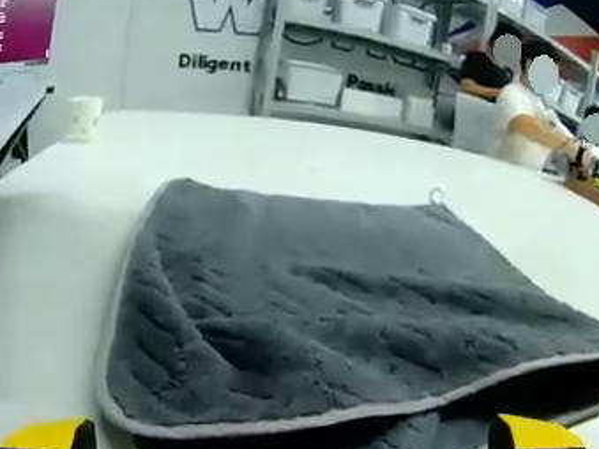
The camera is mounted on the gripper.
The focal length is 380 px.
- Where in the image do you see the white cup, and how far from the camera (in cm)?
- (83,117), 58 centimeters
